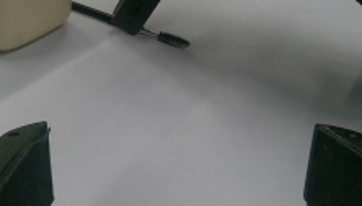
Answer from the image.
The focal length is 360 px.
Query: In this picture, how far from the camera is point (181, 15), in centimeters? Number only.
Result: 33.5
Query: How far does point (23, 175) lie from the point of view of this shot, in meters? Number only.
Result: 0.078
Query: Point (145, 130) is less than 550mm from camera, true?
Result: yes
